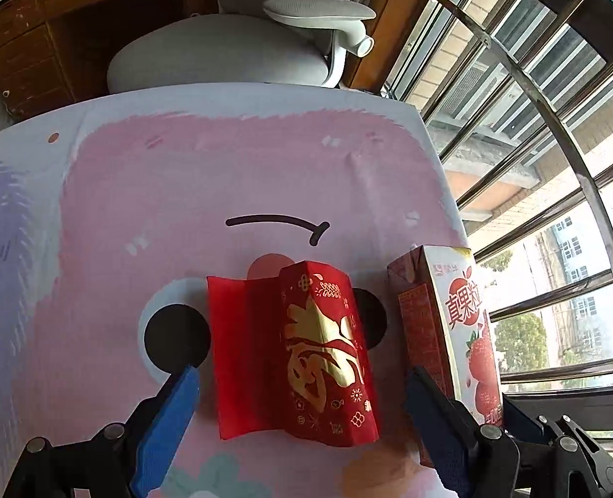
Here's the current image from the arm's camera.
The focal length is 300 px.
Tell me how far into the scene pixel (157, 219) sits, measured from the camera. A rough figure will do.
about 19 cm

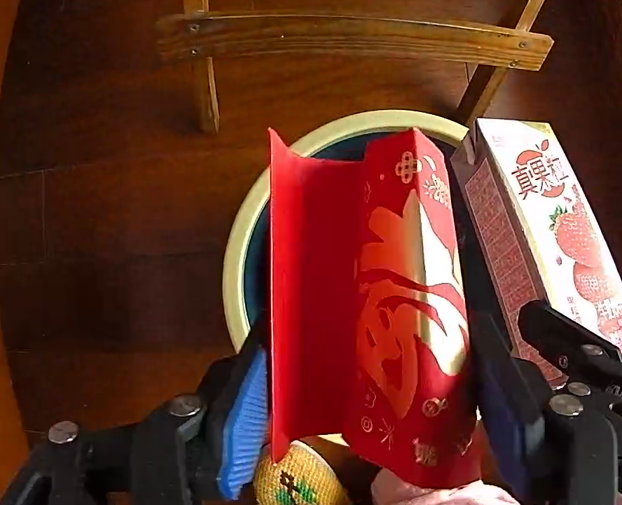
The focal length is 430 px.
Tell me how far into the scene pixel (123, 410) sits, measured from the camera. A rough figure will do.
about 50 cm

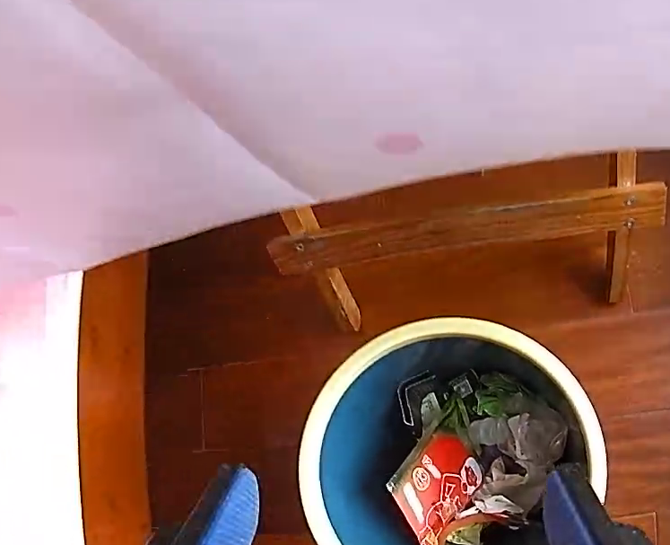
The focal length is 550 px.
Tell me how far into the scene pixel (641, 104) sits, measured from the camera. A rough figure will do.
about 12 cm

